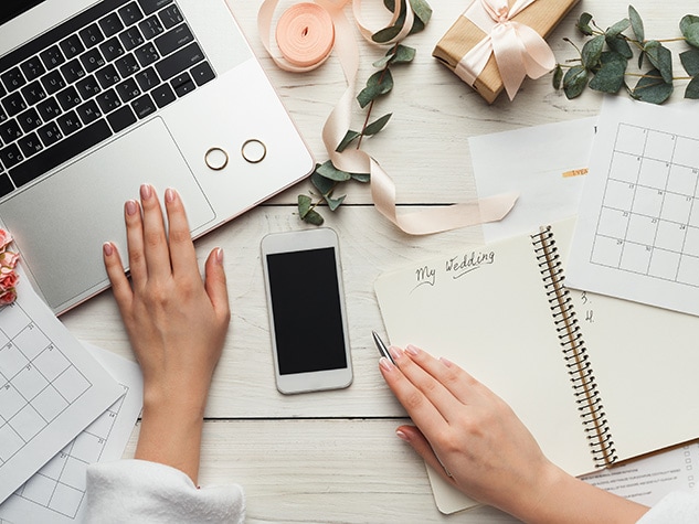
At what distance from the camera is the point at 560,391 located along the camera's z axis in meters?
0.78

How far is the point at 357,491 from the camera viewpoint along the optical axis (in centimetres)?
79

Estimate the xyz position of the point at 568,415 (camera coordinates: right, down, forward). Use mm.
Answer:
(242, 170, 783)

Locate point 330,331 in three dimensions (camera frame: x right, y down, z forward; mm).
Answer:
(-21, 77, 791)

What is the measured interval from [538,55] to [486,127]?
0.09 m

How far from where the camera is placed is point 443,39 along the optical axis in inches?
30.4

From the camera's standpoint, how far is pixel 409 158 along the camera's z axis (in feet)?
2.63

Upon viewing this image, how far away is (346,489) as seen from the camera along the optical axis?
787mm

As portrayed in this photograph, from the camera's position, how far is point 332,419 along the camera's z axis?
0.79 m

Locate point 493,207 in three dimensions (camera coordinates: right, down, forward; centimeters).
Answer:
(16, -6, 80)

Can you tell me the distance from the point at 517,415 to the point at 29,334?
0.54 m

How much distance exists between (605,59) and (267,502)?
0.62m

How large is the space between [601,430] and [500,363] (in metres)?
0.13

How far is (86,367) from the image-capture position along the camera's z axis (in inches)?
30.7

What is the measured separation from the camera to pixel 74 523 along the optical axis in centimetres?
77

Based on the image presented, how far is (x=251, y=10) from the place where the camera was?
31.9 inches

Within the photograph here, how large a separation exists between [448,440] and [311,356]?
17cm

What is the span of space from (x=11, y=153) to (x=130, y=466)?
13.7 inches
